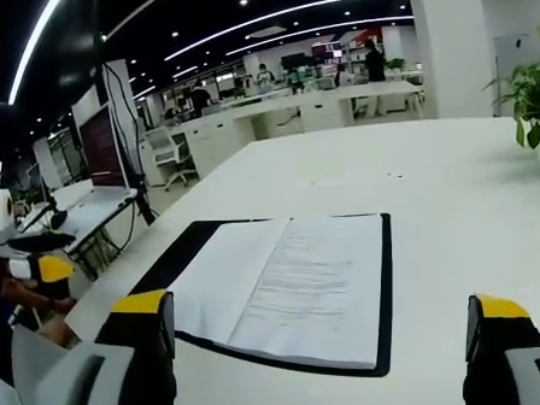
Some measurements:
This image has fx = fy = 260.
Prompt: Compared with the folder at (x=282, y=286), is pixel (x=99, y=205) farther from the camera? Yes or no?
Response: yes

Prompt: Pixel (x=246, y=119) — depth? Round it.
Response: roughly 116 inches

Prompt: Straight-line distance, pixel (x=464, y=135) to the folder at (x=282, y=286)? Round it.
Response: roughly 33 inches

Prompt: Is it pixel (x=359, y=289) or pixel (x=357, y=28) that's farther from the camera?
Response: pixel (x=357, y=28)

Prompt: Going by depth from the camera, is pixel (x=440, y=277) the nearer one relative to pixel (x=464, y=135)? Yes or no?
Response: yes

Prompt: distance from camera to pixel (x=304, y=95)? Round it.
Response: roughly 116 inches

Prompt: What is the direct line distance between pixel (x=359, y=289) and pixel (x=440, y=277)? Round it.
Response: roughly 5 inches

